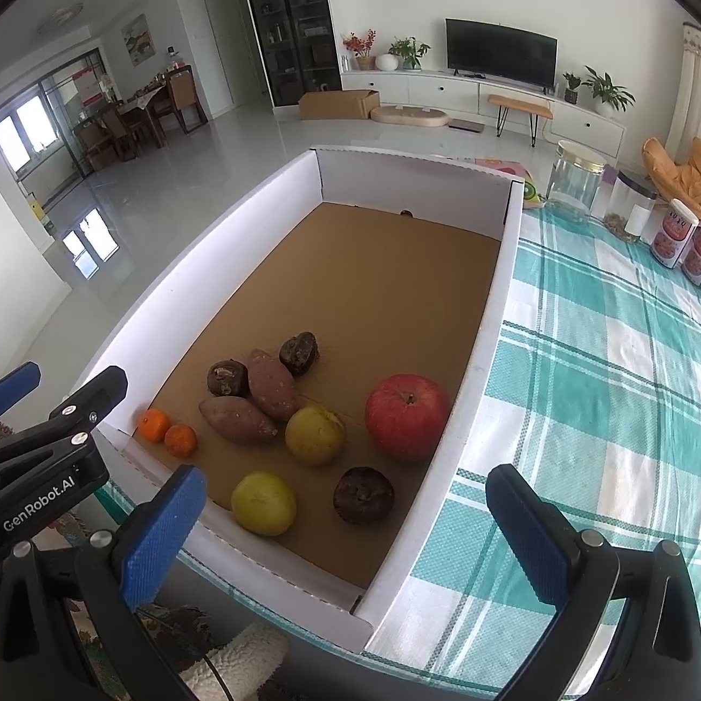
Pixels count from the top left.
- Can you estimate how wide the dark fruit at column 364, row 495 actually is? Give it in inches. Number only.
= 1.8
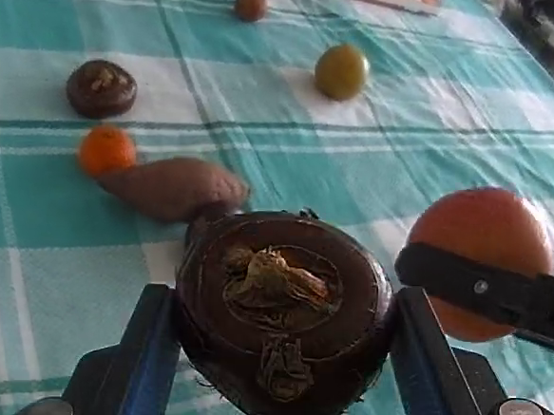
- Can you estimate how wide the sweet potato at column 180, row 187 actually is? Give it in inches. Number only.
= 1.5
